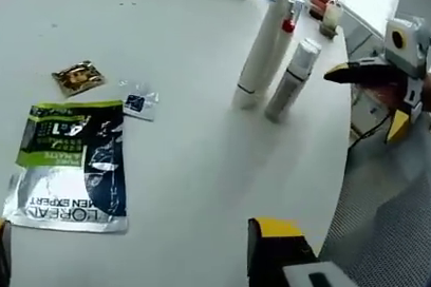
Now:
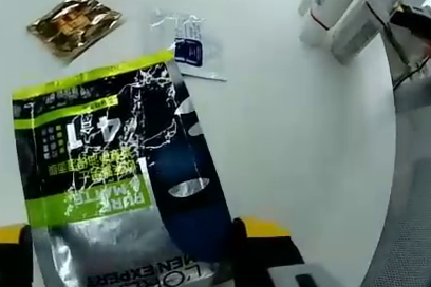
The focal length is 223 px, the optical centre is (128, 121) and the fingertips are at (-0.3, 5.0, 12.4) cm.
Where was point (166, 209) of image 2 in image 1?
[88, 172]
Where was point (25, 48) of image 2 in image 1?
[48, 84]
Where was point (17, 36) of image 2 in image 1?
[44, 77]
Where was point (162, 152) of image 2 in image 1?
[96, 145]
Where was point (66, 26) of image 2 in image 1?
[73, 78]
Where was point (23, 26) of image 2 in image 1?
[50, 73]
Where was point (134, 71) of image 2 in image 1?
[97, 107]
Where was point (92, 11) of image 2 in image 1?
[90, 73]
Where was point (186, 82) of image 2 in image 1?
[124, 117]
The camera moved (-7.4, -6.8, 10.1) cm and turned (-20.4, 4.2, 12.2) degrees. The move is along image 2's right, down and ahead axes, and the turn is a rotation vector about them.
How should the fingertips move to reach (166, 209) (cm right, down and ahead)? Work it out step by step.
In image 1: (88, 172)
Lens distortion: small
Corrected for the turn = (88, 172) rotated by (20.4, -4.2, -12.2) degrees = (75, 101)
Disparity in y = 101 − 209 = -108 px
Pixels from centre = 101 − 121 = -20 px
Depth = (focal length × move down − pixels from centre × move ahead) ÷ disparity = (223 × (-6.8) − (-20) × 10.1) ÷ (-108) = (-1516.4 − (-202)) ÷ (-108) = -1314.4 ÷ (-108) = 12.2 cm
Right of the camera ≈ 2.2 cm
Down from the camera ≈ 5.2 cm
From the fingertips = (right, down, depth) − fingertips = (2.2, 5.2, 12.2) − (-0.3, 5.0, 12.4) = (2.5, 0.2, -0.2) cm
Between the fingers? maybe
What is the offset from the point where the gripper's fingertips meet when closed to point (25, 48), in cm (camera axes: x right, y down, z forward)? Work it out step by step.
In image 1: (48, 84)
Lens distortion: too large to triangulate
Estimated depth ≈ 16.6 cm
Right of the camera ≈ -8.6 cm
Down from the camera ≈ -6.1 cm
From the fingertips = (right, down, depth) − fingertips = (-8.6, -6.1, 16.6) − (-0.3, 5.0, 12.4) = (-8.3, -11.1, 4.2) cm
Between the fingers? no
